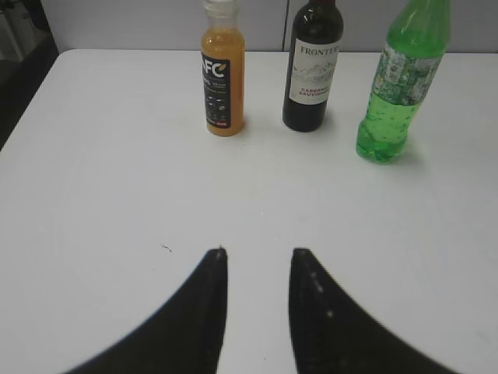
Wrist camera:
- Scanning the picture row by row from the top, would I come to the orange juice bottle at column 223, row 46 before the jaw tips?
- yes
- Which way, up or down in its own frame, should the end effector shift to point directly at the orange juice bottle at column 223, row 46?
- up
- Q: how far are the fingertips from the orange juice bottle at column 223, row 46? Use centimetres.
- about 36.9 cm
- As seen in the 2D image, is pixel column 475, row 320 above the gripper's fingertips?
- no
